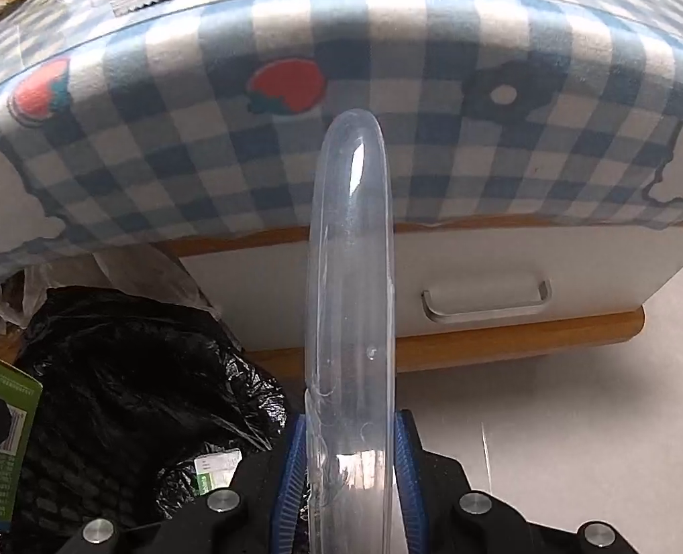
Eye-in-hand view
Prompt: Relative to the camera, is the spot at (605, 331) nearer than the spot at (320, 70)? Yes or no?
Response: No

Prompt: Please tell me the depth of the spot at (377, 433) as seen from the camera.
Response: About 0.107 m

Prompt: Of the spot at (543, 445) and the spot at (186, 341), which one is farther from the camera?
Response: The spot at (543, 445)

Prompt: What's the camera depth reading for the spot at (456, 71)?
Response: About 0.103 m

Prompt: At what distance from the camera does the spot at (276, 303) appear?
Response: About 0.287 m

